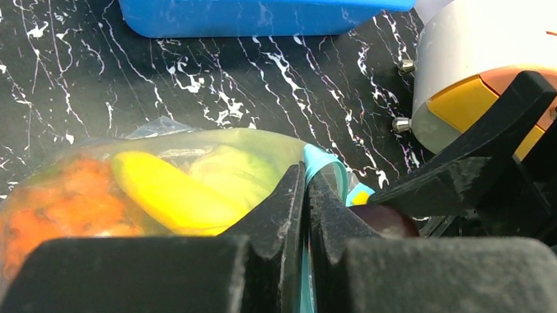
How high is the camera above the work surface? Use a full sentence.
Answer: The lens's height over the work surface is 367 mm.
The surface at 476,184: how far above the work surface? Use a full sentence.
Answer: Measured up from the work surface, the surface at 476,184 is at 244 mm.
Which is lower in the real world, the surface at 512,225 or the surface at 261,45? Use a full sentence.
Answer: Of the surface at 512,225 and the surface at 261,45, the surface at 261,45 is lower.
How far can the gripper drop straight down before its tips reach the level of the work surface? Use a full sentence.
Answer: The fingertips are 245 mm off the work surface.
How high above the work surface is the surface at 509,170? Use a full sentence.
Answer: The surface at 509,170 is 262 mm above the work surface.
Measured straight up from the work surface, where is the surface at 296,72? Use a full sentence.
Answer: The surface at 296,72 is 0 mm above the work surface.
